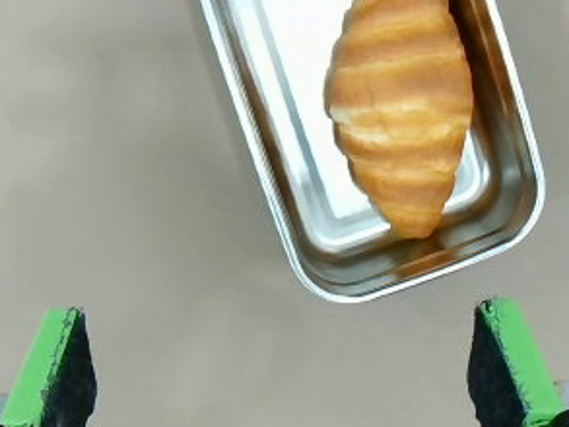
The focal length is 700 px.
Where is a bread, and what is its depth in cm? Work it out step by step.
Pixel: (399, 80)
Edges: (331, 114), (468, 72)
Size in pixels = √((468 - 331)² + (114 - 72)²) = 143 px
Real size ≈ 6.8 cm
Distance = focal length · real size / size in pixels = 700 · 6.8 / 143 = 33.3 cm
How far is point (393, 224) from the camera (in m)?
0.349
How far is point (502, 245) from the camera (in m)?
0.316
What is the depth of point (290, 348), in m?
0.380
